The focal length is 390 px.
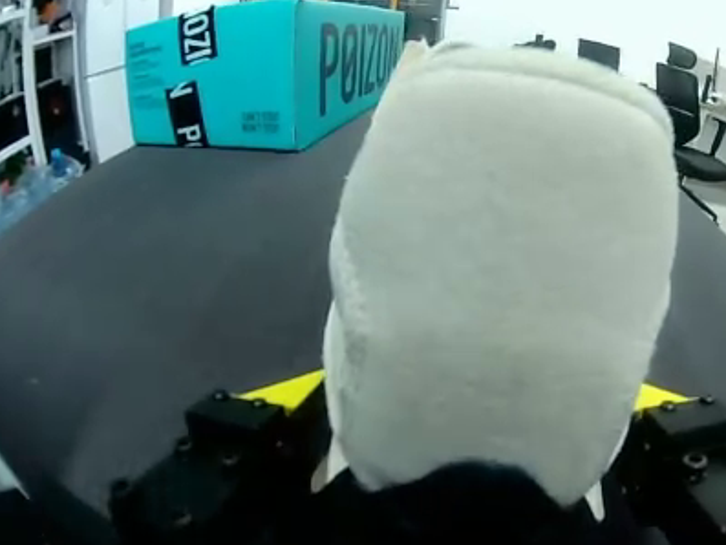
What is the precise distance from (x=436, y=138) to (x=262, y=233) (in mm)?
211

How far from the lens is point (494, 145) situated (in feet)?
0.159

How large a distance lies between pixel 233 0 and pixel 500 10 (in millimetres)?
2385

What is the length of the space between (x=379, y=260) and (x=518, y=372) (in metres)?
0.026

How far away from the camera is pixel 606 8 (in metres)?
2.010

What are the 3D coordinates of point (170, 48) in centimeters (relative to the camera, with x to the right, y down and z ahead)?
(-24.2, -24.3, 35.3)

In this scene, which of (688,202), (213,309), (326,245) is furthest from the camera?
(688,202)

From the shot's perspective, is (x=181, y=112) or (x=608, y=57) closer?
(x=181, y=112)

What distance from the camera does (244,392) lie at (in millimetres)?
147

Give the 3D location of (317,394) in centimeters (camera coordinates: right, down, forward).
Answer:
(-1.3, 3.1, 9.7)

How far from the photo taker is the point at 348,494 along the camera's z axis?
0.076 meters

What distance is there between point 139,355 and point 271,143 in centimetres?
28.1

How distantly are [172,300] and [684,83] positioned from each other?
271.1 centimetres

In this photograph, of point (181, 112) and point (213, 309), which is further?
point (181, 112)

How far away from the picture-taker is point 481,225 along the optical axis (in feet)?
0.166

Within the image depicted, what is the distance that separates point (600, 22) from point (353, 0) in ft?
6.321

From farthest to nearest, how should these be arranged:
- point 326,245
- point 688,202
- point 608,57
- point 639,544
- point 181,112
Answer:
point 608,57
point 181,112
point 688,202
point 326,245
point 639,544

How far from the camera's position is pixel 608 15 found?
2038mm

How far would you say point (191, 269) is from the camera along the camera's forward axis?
21.8 centimetres

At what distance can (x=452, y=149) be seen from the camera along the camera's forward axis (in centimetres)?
5.1

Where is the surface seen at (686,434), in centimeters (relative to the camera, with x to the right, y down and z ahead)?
(5.9, 3.4, 5.0)

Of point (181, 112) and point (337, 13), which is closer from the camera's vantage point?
point (337, 13)

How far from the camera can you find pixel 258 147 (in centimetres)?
39.1
